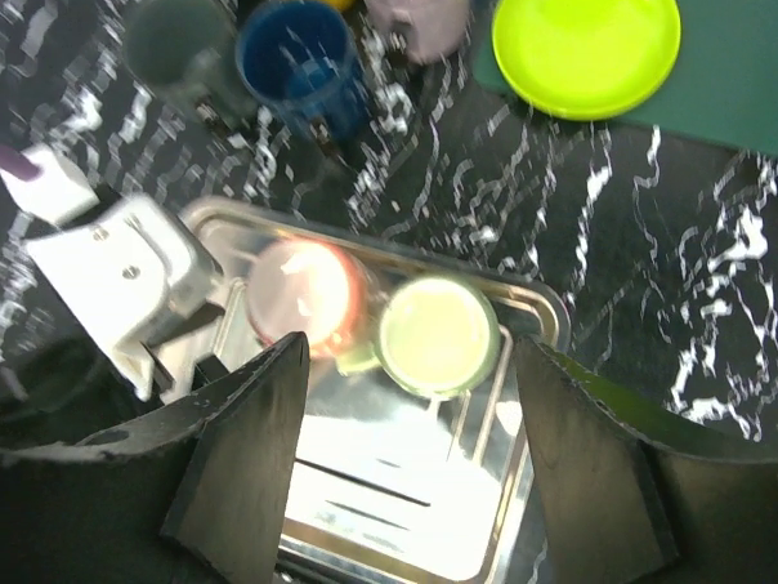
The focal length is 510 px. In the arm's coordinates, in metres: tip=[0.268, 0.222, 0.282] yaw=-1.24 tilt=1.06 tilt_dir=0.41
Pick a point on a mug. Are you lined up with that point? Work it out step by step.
Mug: at (178, 36)
Where the gripper would land, going straight down: (456, 359)
Gap right in the picture ≈ -0.232 m
Gap up in the picture ≈ 0.274 m
Picture right, in the arm's axes = (cos(yaw), sin(yaw)) = (cos(-1.24), sin(-1.24)) = (0.325, -0.946)
Picture up, in the arm's axes = (-sin(yaw), cos(yaw)) = (0.946, 0.325)
Move = gap right × picture right + gap up × picture up = -0.232 × (0.325, -0.946) + 0.274 × (0.946, 0.325) = (0.184, 0.309) m
New position = tip + move = (0.268, 0.222) + (0.184, 0.309) = (0.452, 0.531) m
Length of the move = √(0.184² + 0.309²) = 0.360 m
Lined up (within 0.02 m)? 0.360 ≥ 0.02, so no
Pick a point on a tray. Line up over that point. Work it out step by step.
Tray: at (410, 486)
Where the gripper would land, going straight down: (456, 359)
Gap right in the picture ≈ -0.046 m
Gap up in the picture ≈ -0.097 m
Picture right, in the arm's axes = (cos(yaw), sin(yaw)) = (cos(-1.24), sin(-1.24)) = (0.325, -0.946)
Picture up, in the arm's axes = (-sin(yaw), cos(yaw)) = (0.946, 0.325)
Move = gap right × picture right + gap up × picture up = -0.046 × (0.325, -0.946) + (-0.097) × (0.946, 0.325) = (-0.107, 0.012) m
New position = tip + move = (0.268, 0.222) + (-0.107, 0.012) = (0.161, 0.234) m
Length of the move = √((-0.107)² + 0.012²) = 0.108 m
Lined up before moving (within 0.02 m)? 0.108 ≥ 0.02, so no
